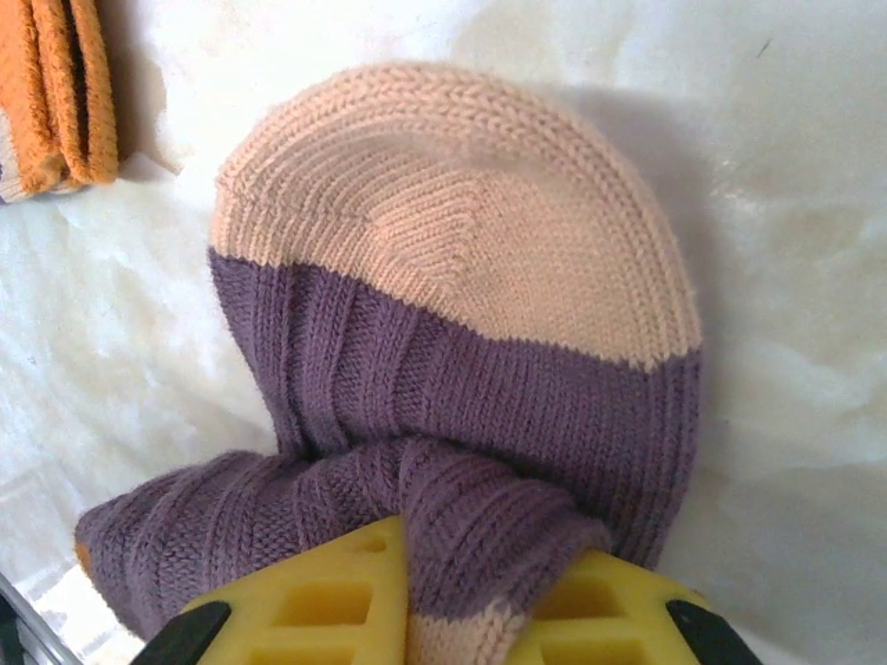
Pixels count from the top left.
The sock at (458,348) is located 34mm from the end effector's fingertips.
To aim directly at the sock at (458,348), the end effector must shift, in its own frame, up.
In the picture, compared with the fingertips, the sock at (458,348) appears higher.
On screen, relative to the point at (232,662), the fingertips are higher.
